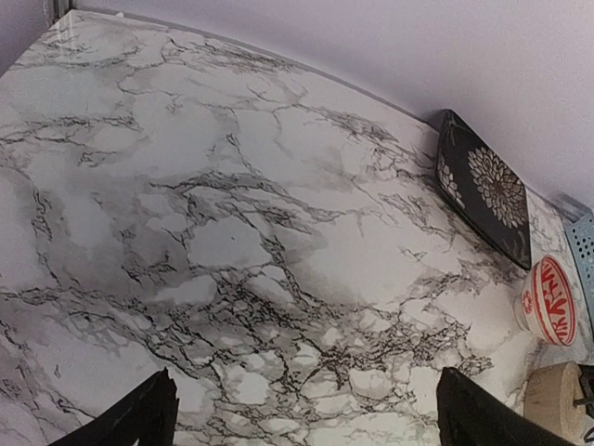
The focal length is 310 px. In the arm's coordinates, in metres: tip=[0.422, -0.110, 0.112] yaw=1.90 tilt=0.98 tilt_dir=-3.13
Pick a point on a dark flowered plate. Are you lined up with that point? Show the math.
Dark flowered plate: at (477, 183)
Spot straight below the gripper: (238, 385)
Offset right in the picture ≈ 0.303 m
Offset up in the picture ≈ 0.236 m
Picture right, in the arm's axes = (cos(yaw), sin(yaw)) = (cos(1.90), sin(1.90)) = (-0.323, 0.946)
Picture up, in the arm's axes = (-sin(yaw), cos(yaw)) = (-0.946, -0.323)
Move = offset right × picture right + offset up × picture up = 0.303 × (-0.323, 0.946) + 0.236 × (-0.946, -0.323) = (-0.321, 0.210) m
Goal = tip + move = (0.422, -0.110) + (-0.321, 0.210) = (0.101, 0.100) m
Length of the move = √((-0.321)² + 0.210²) = 0.384 m
Lined up (within 0.02 m)? 0.384 ≥ 0.02, so no
